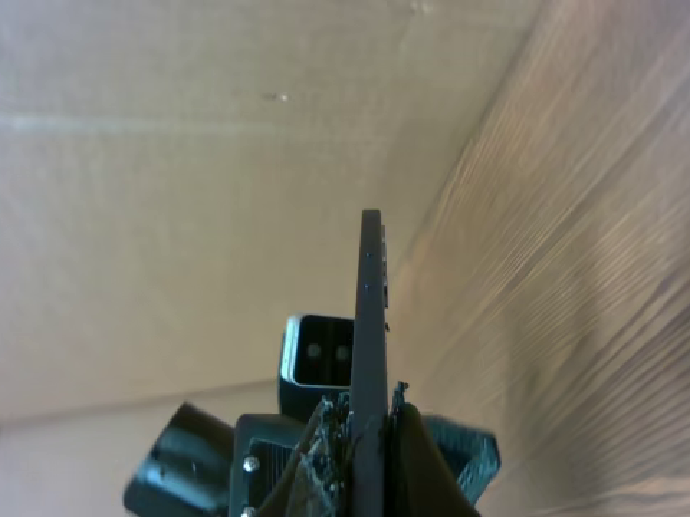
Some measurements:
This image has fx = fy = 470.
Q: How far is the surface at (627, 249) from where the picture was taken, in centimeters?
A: 35.5 centimeters.
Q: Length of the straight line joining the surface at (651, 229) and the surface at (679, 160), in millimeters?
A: 53 millimeters.
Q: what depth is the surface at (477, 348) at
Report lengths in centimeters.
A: 55.7 centimeters.
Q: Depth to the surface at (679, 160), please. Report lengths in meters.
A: 0.310 meters.
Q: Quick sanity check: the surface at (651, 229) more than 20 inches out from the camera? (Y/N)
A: N.
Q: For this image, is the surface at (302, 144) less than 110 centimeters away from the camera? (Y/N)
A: Y.
